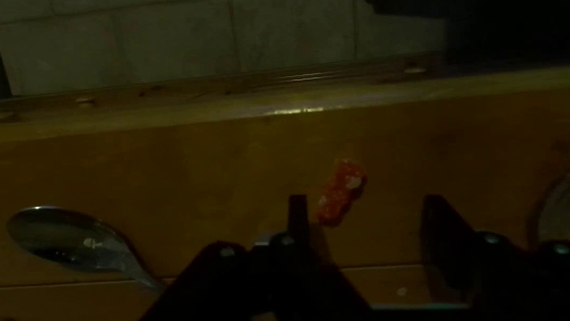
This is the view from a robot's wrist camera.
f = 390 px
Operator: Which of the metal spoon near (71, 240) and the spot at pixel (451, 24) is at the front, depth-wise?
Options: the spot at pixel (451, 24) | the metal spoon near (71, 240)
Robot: the metal spoon near (71, 240)
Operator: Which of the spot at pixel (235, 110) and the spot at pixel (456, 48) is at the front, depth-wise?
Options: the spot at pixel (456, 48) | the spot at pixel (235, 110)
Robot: the spot at pixel (235, 110)
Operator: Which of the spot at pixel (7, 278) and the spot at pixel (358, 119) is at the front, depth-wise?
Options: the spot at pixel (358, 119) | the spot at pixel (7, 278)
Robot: the spot at pixel (358, 119)
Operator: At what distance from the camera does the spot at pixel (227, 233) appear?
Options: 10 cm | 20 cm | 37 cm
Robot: 20 cm
